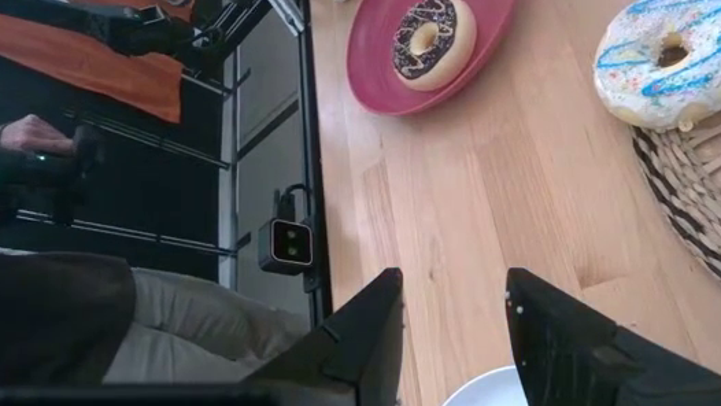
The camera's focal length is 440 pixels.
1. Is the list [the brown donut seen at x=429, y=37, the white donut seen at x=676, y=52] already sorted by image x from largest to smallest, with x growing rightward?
no
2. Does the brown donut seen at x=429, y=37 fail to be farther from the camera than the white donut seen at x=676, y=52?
no
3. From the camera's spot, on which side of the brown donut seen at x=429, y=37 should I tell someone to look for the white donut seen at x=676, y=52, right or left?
right
